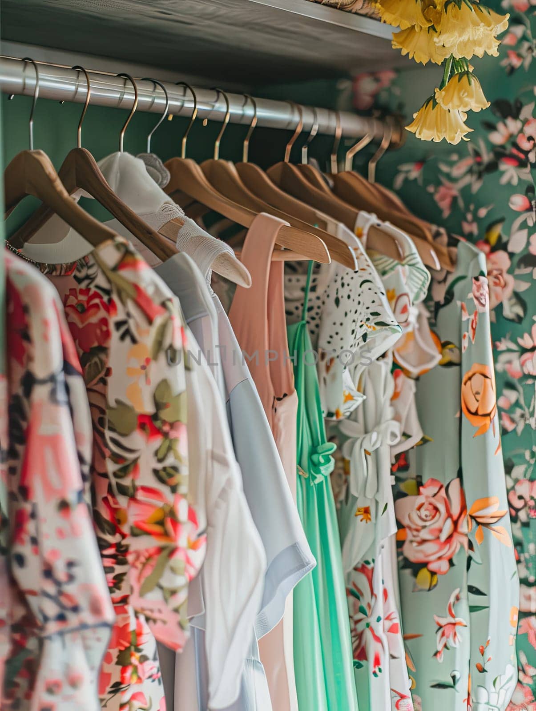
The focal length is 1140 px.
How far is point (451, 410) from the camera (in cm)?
158.7
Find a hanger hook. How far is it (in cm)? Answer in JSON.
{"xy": [34, 100], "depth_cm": 130.3}
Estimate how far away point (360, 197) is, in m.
1.607
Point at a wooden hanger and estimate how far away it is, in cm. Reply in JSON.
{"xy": [98, 189], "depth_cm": 125.6}
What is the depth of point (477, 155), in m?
1.604
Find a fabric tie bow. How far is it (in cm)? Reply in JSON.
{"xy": [364, 453], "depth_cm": 151.7}
